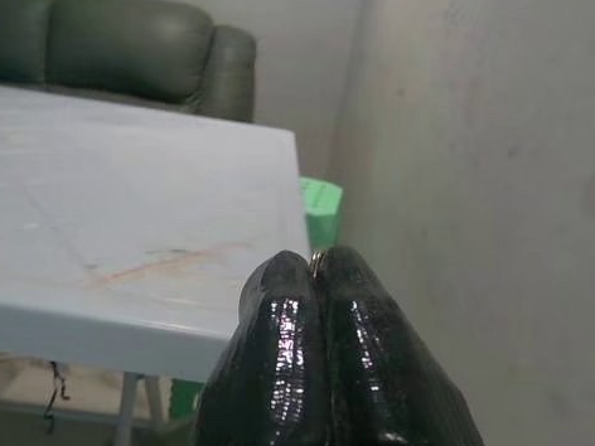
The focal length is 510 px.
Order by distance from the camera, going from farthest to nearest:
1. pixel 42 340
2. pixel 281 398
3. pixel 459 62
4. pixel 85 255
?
pixel 459 62
pixel 85 255
pixel 42 340
pixel 281 398

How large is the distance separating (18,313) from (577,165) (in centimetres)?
45.2

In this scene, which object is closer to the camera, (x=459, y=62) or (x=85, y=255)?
(x=85, y=255)

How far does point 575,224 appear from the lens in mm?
433

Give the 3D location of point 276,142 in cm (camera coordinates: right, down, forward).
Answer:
(-3.9, -14.4, 92.1)

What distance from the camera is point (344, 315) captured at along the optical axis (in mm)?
72

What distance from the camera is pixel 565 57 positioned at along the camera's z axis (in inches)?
19.77

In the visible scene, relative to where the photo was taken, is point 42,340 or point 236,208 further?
point 236,208

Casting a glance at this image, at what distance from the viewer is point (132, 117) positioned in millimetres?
918

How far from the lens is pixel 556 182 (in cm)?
47.3

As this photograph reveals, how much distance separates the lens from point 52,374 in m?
1.237

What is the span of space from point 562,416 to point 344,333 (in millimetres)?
405

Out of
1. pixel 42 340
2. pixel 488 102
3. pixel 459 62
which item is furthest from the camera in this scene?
pixel 459 62

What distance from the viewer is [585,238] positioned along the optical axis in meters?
0.417

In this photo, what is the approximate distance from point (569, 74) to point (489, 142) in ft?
0.501

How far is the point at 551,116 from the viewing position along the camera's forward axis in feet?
1.656

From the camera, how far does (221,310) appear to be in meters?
0.350

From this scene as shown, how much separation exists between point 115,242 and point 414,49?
2.654 feet

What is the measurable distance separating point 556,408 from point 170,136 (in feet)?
2.221

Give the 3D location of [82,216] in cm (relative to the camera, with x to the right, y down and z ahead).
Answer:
(-20.6, -0.7, 47.4)

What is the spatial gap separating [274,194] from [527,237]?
0.292 m

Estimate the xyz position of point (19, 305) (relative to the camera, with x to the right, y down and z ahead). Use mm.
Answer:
(-183, 54, 321)
